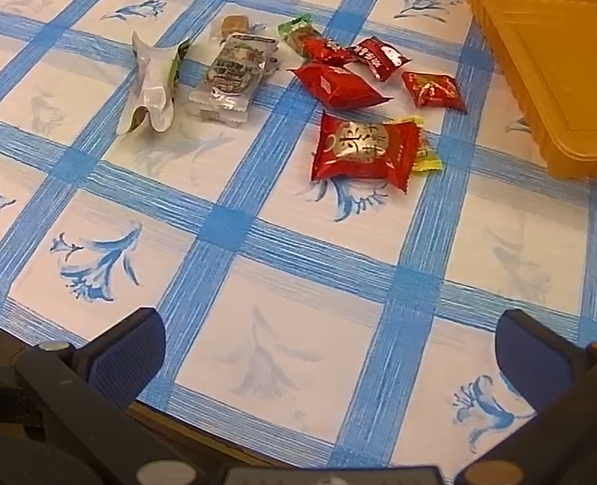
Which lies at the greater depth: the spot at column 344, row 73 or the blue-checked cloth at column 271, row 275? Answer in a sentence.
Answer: Out of the spot at column 344, row 73 and the blue-checked cloth at column 271, row 275, the one further from the camera is the spot at column 344, row 73.
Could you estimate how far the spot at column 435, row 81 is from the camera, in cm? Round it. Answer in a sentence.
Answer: The spot at column 435, row 81 appears at a camera distance of 39 centimetres.
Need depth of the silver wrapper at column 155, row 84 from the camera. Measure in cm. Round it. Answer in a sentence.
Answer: From the look of it, the silver wrapper at column 155, row 84 is 37 centimetres from the camera.
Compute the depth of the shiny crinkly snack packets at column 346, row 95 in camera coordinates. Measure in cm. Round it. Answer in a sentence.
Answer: The estimated depth of the shiny crinkly snack packets at column 346, row 95 from the camera is 36 centimetres.
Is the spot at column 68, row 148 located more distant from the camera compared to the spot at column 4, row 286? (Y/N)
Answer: Y
